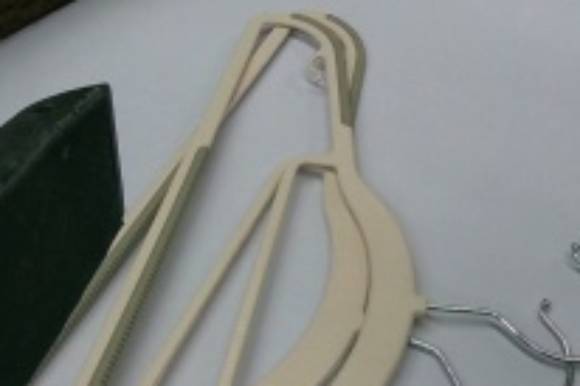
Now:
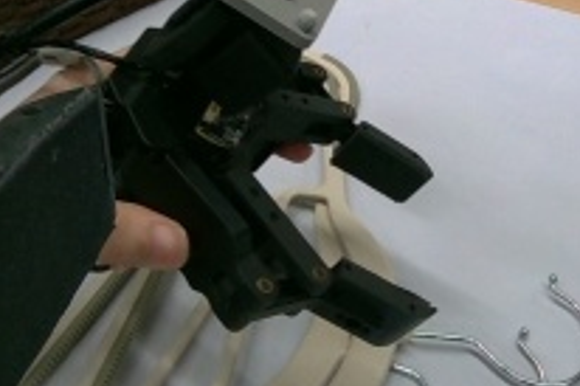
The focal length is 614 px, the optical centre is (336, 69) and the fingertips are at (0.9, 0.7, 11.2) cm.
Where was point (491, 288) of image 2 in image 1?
[510, 258]
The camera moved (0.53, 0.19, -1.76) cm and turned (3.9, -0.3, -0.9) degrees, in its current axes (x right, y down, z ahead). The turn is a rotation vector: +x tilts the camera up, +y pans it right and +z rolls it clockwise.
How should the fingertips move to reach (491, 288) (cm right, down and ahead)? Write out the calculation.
In image 1: (510, 258)
Lens distortion: small
Without the rotation = (510, 258) rotated by (-3.9, 0.3, 0.9) degrees = (514, 308)
Parallax in x = 514 − 491 = 23 px
Pixels from centre = 514 − 336 = 178 px
Depth = (focal length × move right − pixels from centre × move ahead) ÷ parallax = (614 × 0.53 − 178 × (-1.76)) ÷ 23 = (325.42 − (-313.28)) ÷ 23 = 638.7 ÷ 23 = 27.8 cm
Right of the camera = (x − centre x) × depth ÷ focal length = (491 − 336) × 27.8 ÷ 614 = 7.0 cm
Down from the camera = (y − centre y) × depth ÷ focal length = (288 − 69) × 27.8 ÷ 614 = 9.9 cm
From the fingertips = (right, down, depth) − fingertips = (7.0, 9.9, 27.8) − (0.9, 0.7, 11.2) = (6.1, 9.2, 16.6) cm
Is that point where the fingertips would close? no
